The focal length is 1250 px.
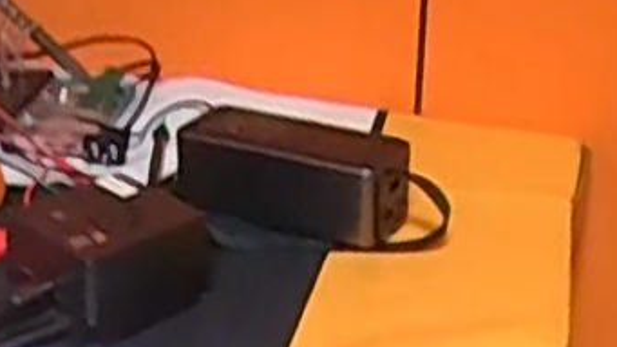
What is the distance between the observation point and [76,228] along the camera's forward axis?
60.1 cm

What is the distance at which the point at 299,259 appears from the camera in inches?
26.90

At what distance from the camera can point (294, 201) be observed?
0.697m

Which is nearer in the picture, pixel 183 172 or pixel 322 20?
pixel 183 172

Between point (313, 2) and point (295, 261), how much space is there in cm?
25.4

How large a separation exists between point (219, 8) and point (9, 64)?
173 millimetres

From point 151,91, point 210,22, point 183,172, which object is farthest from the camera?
point 210,22

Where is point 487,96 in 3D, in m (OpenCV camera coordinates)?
(0.117, -0.051, 0.832)

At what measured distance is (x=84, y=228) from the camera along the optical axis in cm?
60.1

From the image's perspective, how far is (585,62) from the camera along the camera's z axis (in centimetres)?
71.3

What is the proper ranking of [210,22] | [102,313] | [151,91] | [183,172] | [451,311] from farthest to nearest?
[210,22] > [151,91] > [183,172] > [451,311] > [102,313]

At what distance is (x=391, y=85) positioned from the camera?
923 mm

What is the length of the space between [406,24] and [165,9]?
257 mm

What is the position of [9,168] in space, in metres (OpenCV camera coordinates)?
(-0.179, -0.002, 0.738)

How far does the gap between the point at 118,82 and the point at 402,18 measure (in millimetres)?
211

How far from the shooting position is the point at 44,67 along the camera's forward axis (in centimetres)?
87.7

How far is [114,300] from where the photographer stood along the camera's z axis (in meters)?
0.590

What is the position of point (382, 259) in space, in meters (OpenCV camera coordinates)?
(0.039, 0.046, 0.675)

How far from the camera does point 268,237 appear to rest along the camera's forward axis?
696mm

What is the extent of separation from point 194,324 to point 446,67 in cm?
29.2

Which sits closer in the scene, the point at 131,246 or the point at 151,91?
the point at 131,246

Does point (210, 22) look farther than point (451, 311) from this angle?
Yes

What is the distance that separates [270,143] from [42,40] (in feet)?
0.791
